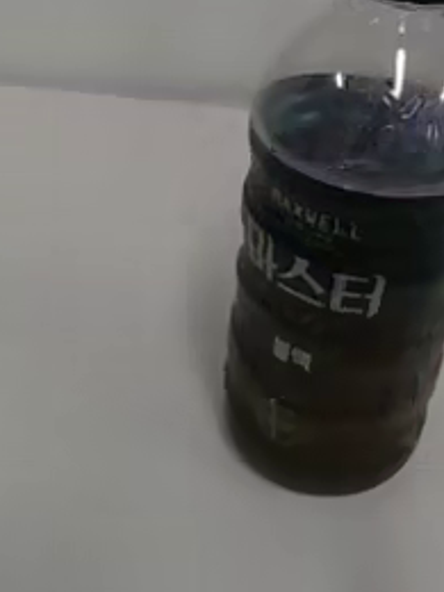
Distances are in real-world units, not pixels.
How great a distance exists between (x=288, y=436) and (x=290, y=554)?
0.113ft

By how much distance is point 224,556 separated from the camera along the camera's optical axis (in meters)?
0.269

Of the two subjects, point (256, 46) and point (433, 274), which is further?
point (256, 46)

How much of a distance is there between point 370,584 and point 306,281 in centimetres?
9.3

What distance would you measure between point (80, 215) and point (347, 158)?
0.218 m

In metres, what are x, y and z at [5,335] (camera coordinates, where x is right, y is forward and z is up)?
(-0.080, 0.344, -0.014)

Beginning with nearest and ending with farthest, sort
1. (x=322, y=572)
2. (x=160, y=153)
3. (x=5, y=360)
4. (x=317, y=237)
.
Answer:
(x=317, y=237) → (x=322, y=572) → (x=5, y=360) → (x=160, y=153)

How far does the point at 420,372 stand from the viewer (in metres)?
0.264

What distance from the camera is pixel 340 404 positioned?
0.864 feet

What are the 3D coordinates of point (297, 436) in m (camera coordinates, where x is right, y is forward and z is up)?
(0.023, 0.276, -0.042)

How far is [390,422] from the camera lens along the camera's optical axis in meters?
0.273

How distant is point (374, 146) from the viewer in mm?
214

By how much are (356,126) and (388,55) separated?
0.019 metres

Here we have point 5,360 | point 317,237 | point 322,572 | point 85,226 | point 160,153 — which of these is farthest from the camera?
point 160,153

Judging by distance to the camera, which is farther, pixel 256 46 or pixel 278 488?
pixel 256 46

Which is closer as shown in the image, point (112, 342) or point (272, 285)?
point (272, 285)

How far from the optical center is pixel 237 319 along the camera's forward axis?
0.277 metres

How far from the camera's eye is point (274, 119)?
8.98 inches

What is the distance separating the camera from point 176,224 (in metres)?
0.412

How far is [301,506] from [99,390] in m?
0.085

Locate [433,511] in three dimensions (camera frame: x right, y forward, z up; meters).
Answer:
(0.068, 0.287, -0.069)

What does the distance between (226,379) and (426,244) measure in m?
0.100

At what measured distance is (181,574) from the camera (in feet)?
0.864
